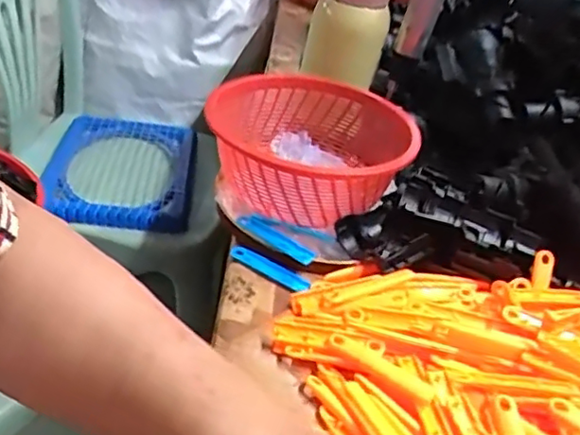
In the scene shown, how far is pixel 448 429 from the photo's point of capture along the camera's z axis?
0.366 metres

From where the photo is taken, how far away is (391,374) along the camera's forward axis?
15.65 inches

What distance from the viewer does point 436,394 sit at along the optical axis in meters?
0.386

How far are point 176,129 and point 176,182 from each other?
20.3 cm

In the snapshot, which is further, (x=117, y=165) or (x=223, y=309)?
(x=117, y=165)

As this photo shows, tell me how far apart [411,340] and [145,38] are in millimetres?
970

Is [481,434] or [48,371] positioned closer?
[48,371]

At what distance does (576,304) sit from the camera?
45.8cm

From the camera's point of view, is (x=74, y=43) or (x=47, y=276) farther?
(x=74, y=43)

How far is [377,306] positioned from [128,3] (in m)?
0.944

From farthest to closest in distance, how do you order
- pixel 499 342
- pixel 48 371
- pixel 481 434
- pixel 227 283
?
pixel 227 283
pixel 499 342
pixel 481 434
pixel 48 371

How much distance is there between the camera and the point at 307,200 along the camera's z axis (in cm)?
49.2

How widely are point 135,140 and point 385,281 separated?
843mm

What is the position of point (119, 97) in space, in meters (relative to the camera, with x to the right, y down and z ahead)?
(-0.356, -0.250, 1.263)

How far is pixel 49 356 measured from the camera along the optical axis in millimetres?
289

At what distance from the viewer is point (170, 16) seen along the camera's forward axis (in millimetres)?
1172

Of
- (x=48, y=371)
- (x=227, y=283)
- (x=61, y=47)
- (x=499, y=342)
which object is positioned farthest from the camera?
(x=61, y=47)

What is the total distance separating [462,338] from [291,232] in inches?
6.28

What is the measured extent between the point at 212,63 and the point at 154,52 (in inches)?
4.82

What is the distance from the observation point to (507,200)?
515 millimetres

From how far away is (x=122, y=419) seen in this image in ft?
0.884

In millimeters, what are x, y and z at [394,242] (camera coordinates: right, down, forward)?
(84, 20, 496)

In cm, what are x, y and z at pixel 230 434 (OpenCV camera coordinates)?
(-2.4, 8.8, 24.5)
